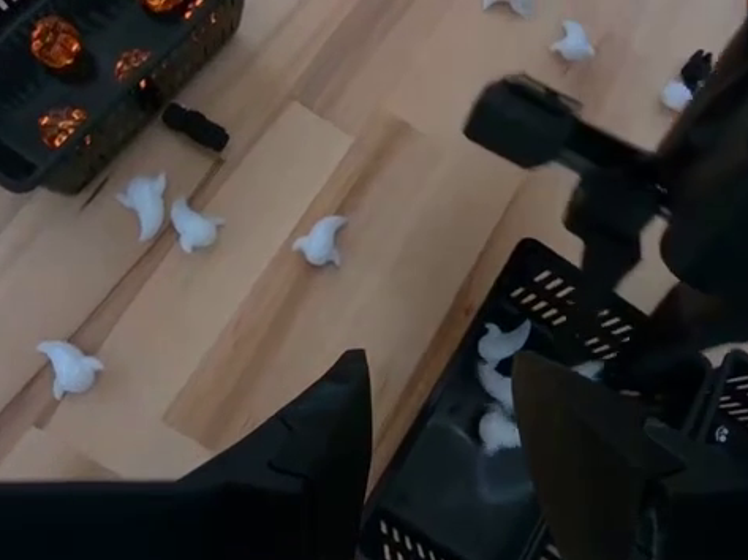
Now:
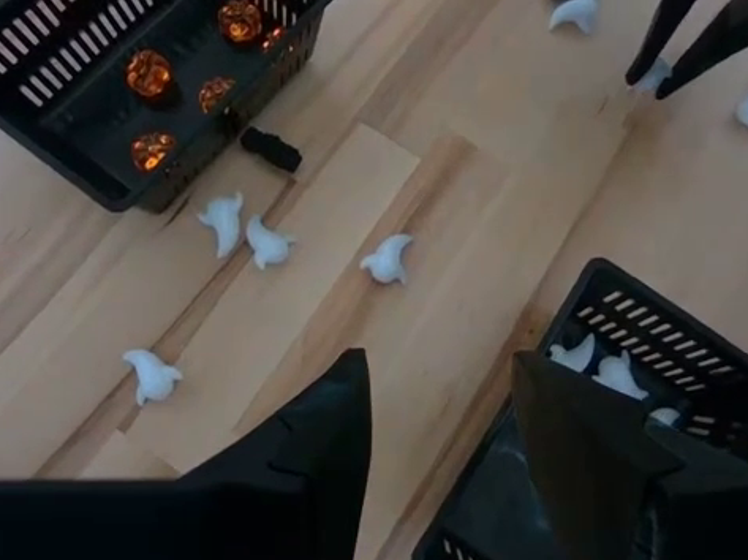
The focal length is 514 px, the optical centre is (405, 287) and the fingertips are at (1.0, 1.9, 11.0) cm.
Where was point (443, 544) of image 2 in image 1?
[379, 524]
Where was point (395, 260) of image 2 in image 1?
[329, 242]
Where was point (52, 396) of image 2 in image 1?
out of view
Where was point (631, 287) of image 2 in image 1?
[559, 266]
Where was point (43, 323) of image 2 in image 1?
out of view
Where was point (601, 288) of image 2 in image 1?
[532, 268]
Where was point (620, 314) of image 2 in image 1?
[550, 293]
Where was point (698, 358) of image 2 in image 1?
[622, 334]
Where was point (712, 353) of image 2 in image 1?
[635, 329]
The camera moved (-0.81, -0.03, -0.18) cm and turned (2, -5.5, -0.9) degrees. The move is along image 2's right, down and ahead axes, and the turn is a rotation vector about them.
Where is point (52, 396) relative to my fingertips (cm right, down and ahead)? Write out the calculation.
Match in image 1: out of view, so can't triangulate
Depth ~ 24.5 cm
Right of the camera ~ -17.0 cm
Down from the camera ~ 5.2 cm
From the fingertips = (right, down, depth) - fingertips = (-17.0, 5.2, 24.5) - (1.0, 1.9, 11.0) = (-18.0, 3.3, 13.5) cm
If I closed now, would that point be between the fingertips? no
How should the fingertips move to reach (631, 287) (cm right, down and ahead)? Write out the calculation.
Match in image 1: (559, 266)
Lens distortion: small, but the shift is too small to rely on once the turn is undone
Depth ~ 23.0 cm
Right of the camera = (x - centre x) * depth / focal length = (631 - 405) * 23.0 / 514 = 10.1 cm
Down from the camera = (y - centre y) * depth / focal length = (287 - 287) * 23.0 / 514 = 0.0 cm
From the fingertips = (right, down, depth) - fingertips = (10.1, 0.0, 23.0) - (1.0, 1.9, 11.0) = (9.1, -1.9, 12.0) cm
If I closed now, would that point be between the fingertips? no
